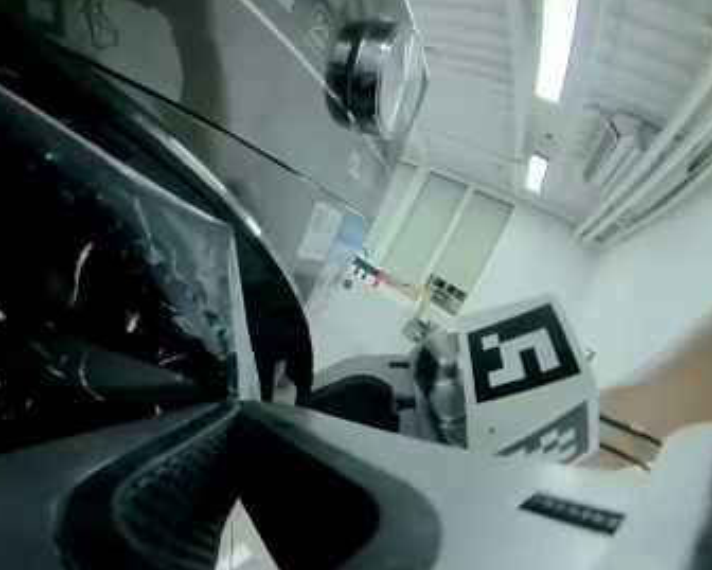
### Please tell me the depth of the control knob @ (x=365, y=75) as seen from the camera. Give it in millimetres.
141

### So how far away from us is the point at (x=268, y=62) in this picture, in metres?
0.096

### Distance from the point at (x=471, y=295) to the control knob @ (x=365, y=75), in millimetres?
5835

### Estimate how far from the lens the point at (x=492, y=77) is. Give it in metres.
2.808

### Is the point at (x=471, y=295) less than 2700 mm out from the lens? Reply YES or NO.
NO

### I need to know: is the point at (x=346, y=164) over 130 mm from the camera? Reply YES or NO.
YES

